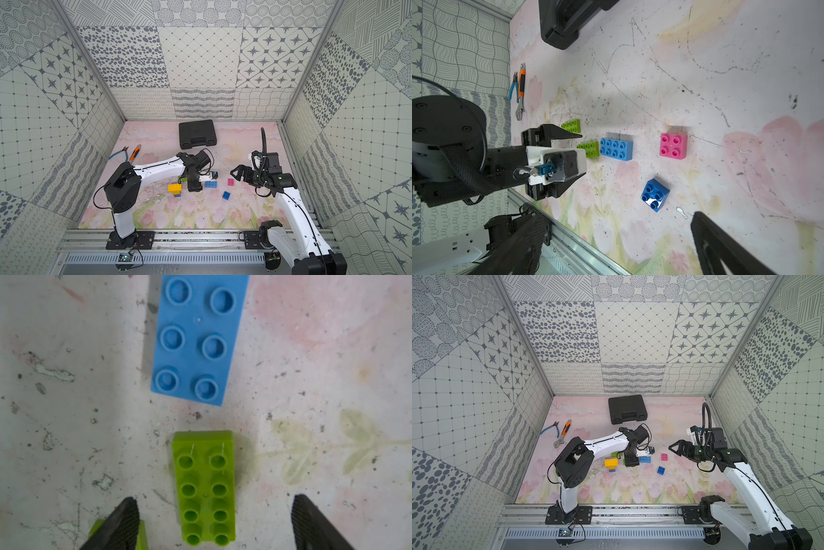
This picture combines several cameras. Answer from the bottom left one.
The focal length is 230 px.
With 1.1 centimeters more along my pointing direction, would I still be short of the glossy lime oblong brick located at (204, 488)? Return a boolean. true
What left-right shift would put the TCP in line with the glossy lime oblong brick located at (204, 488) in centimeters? left: 0.6 centimeters
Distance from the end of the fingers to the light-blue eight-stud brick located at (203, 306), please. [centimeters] around 7.7 centimeters
